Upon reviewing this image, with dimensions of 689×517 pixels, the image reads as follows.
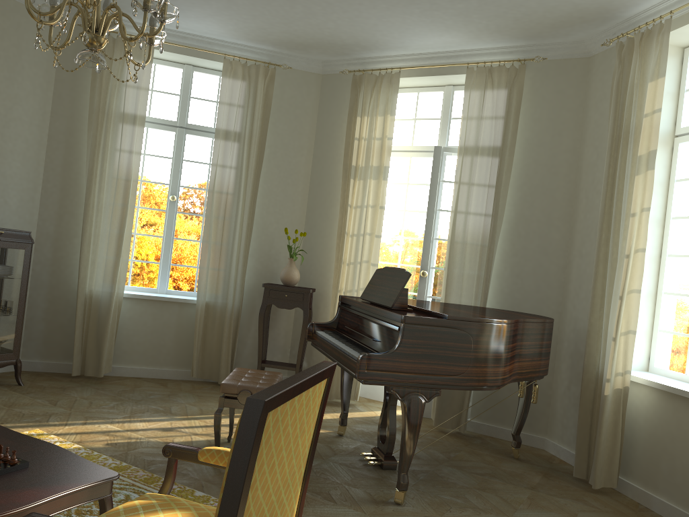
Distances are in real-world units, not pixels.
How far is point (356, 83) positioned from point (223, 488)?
17.7ft

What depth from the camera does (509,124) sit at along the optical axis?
5.39m

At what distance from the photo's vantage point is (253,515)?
1.54 meters

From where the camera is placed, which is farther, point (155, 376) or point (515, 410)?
point (155, 376)

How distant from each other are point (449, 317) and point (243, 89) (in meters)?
3.78

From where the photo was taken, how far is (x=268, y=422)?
1.47 m

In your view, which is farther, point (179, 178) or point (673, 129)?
point (179, 178)

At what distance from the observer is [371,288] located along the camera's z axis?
178 inches

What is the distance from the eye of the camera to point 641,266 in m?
4.19

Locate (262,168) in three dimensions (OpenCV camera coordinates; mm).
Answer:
(-892, -980, 6511)

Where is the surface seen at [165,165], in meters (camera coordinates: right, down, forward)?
(-1.97, -1.02, 6.54)

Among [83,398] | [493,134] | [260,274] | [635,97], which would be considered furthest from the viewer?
[260,274]

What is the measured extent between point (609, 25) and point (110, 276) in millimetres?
5030

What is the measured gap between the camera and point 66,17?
272 cm

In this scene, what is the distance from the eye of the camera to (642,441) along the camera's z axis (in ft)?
13.8

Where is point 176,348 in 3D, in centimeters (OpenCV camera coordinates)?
(-178, 95, 631)

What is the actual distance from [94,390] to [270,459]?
4483mm

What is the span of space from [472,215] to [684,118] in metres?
1.85

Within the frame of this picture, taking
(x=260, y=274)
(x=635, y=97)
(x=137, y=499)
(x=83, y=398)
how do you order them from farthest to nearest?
(x=260, y=274) → (x=83, y=398) → (x=635, y=97) → (x=137, y=499)

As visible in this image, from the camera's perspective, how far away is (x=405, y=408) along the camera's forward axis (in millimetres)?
3595

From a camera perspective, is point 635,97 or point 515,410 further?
point 515,410

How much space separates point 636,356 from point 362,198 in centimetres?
290

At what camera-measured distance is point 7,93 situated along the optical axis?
18.2ft
